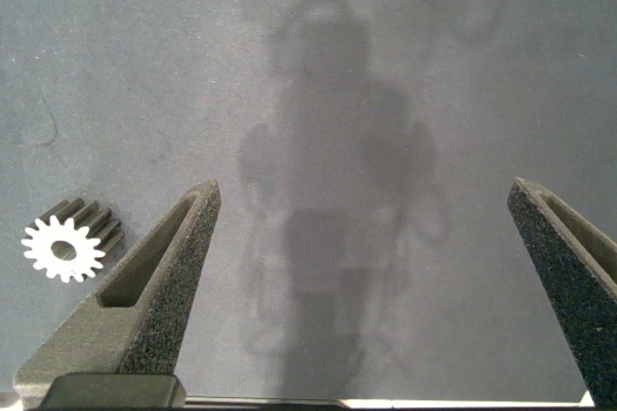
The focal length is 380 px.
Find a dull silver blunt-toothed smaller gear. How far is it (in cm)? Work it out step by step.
Position in the image: (74, 235)
Opposite edges: (39, 269), (108, 209)
Apparent span = √((108 - 39)² + (269 - 209)²) = 91 px
Physical span ≈ 5.8 cm
Depth = focal length × physical span / apparent span = 380 × 5.8 / 91 = 24.2 cm
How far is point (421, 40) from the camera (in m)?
0.235
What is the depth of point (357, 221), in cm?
28.3
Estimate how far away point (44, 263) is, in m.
0.249
